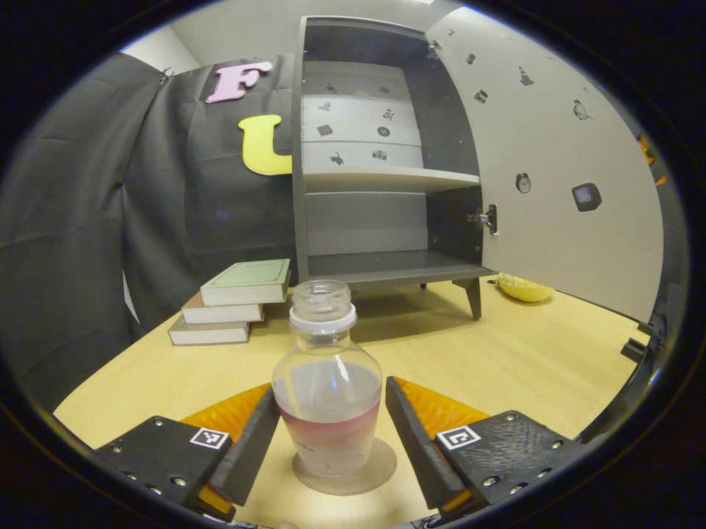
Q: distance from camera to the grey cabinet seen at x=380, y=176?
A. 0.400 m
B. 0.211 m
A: A. 0.400 m
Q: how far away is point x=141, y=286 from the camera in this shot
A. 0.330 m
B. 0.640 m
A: B. 0.640 m
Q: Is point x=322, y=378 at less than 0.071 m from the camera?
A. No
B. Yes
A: A. No
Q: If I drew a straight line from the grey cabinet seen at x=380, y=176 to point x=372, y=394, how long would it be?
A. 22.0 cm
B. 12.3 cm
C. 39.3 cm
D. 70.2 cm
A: C. 39.3 cm
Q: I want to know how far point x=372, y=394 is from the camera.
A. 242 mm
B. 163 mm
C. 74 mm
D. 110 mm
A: D. 110 mm
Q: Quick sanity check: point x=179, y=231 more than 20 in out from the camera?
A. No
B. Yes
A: B. Yes
